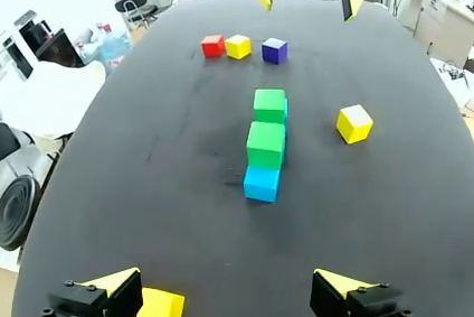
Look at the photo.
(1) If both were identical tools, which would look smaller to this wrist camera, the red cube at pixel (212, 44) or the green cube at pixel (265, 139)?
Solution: The red cube.
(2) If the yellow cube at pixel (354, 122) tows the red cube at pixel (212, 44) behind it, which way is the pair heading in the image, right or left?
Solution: Right.
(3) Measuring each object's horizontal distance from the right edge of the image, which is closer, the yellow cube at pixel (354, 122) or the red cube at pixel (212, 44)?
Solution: The yellow cube.
